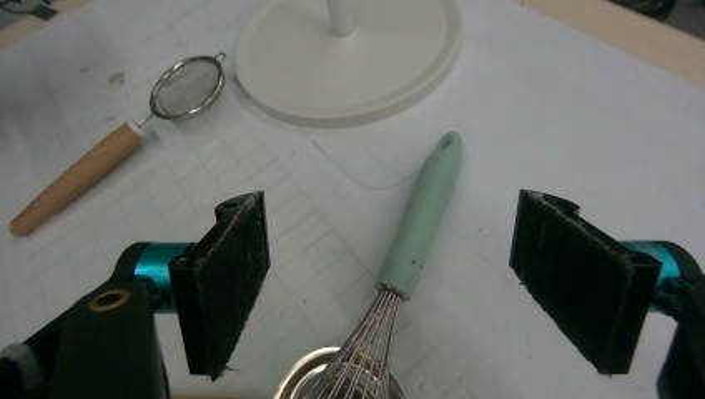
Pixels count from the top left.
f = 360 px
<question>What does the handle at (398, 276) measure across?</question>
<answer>Approx. 2.3cm</answer>
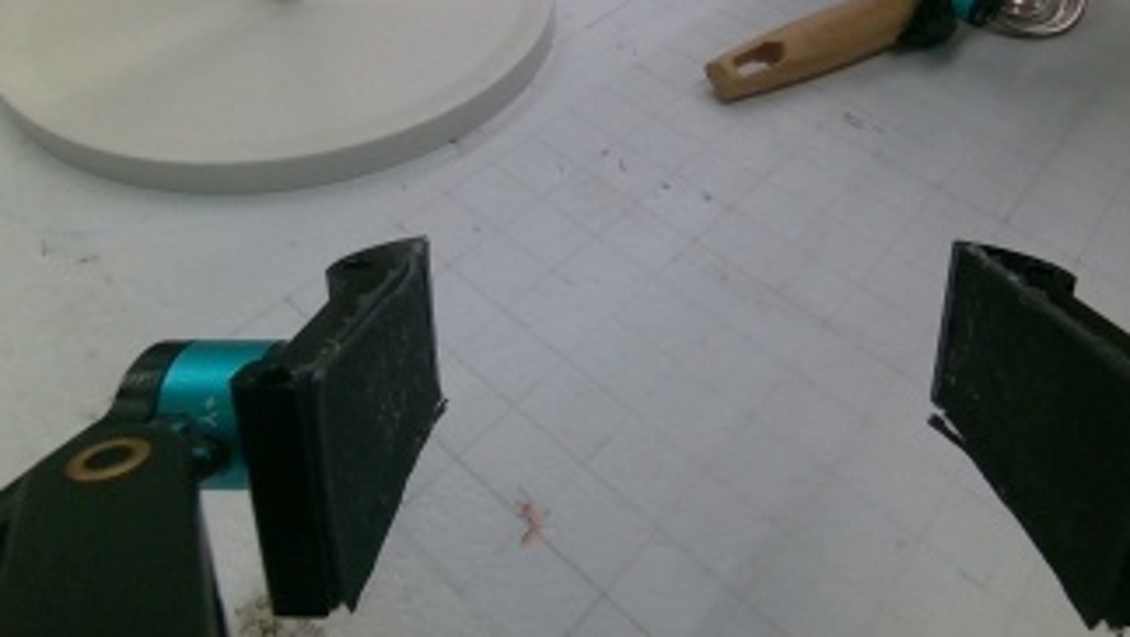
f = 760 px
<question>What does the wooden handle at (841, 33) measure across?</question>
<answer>Approx. 2.1cm</answer>
